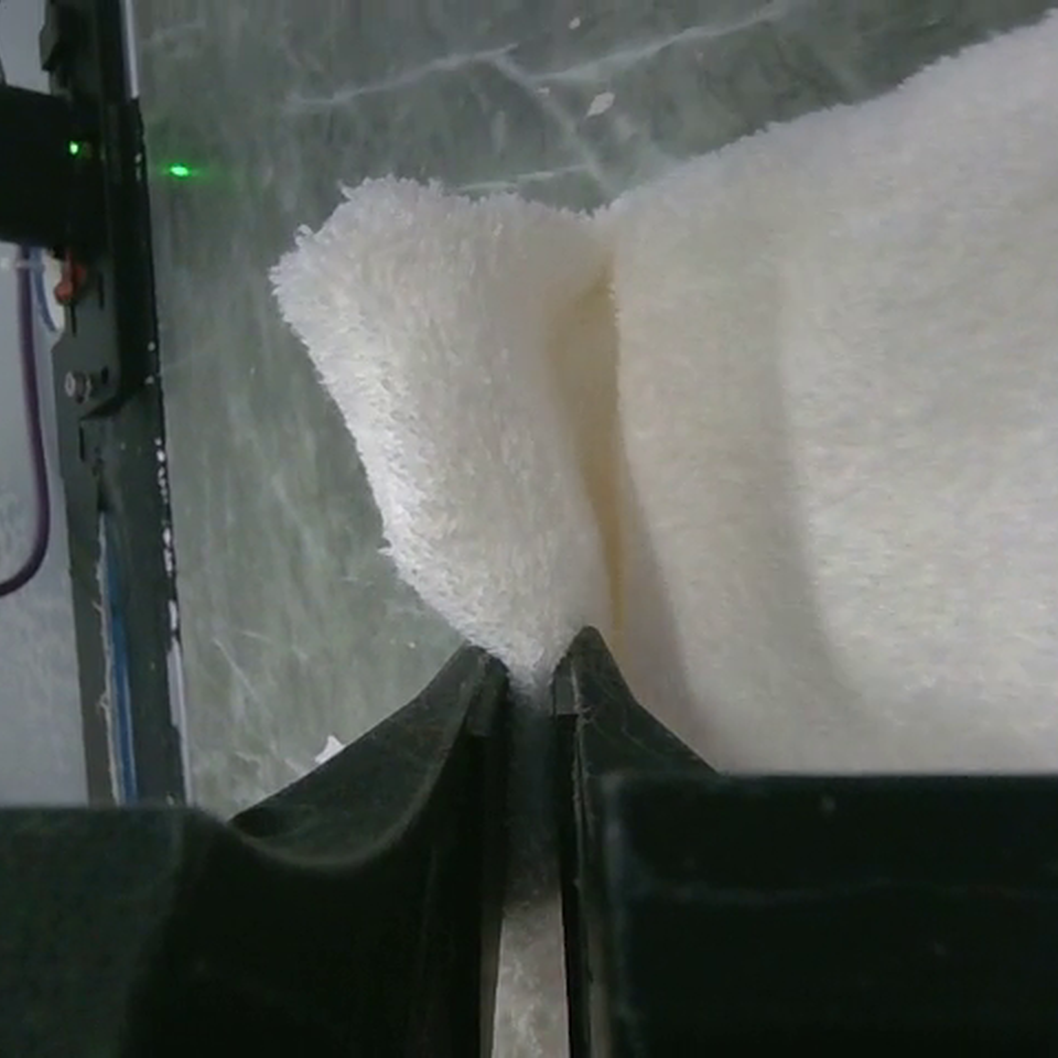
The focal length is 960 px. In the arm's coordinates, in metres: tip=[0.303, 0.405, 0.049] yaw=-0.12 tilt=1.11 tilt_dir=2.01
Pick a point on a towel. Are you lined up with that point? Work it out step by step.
Towel: at (968, 419)
Where the gripper would land, going straight down: (621, 635)
Error right in the picture ≈ 0.061 m
Error up in the picture ≈ 0.031 m
Picture right, in the arm's axes = (cos(yaw), sin(yaw)) = (cos(-0.12), sin(-0.12)) = (0.993, -0.120)
Picture up, in the arm's axes = (-sin(yaw), cos(yaw)) = (0.120, 0.993)
Move = error right × picture right + error up × picture up = 0.061 × (0.993, -0.120) + 0.031 × (0.120, 0.993) = (0.064, 0.023) m
New position = tip + move = (0.303, 0.405) + (0.064, 0.023) = (0.367, 0.428) m
Length of the move = √(0.064² + 0.023²) = 0.068 m
Lined up (within 0.02 m)? 0.068 ≥ 0.02, so no
